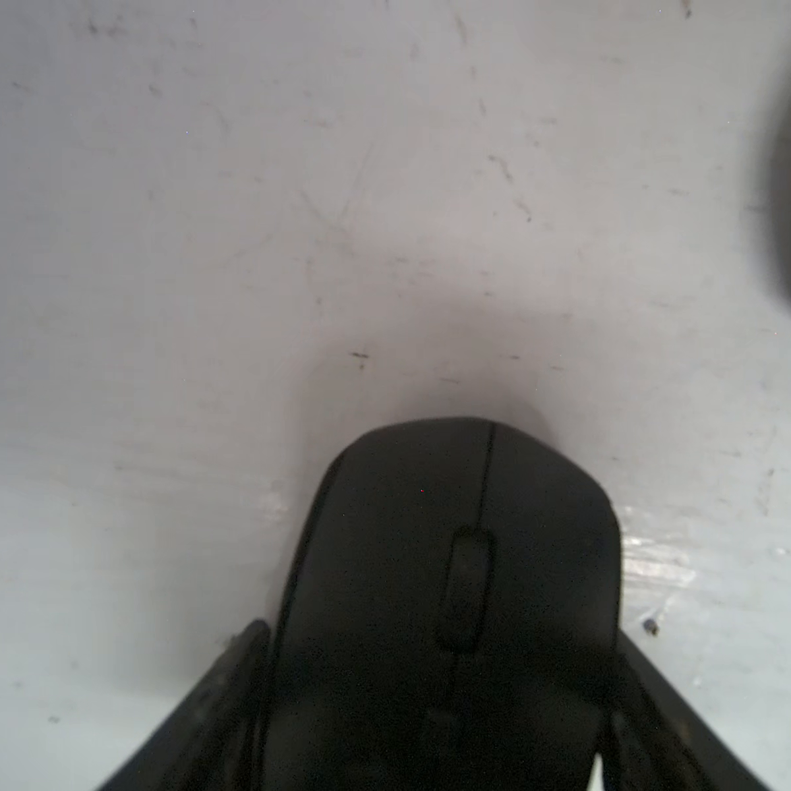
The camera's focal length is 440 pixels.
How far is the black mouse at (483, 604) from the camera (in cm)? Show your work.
True size ≈ 5.4 cm
Edges: (283, 604), (618, 604)
Apparent size = 618 − 283 = 335 px
Distance = focal length × true size ÷ apparent size = 440 × 5.4 ÷ 335 = 7.1 cm
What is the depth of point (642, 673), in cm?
7.6
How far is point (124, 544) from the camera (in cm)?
9.3
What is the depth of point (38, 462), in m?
0.090
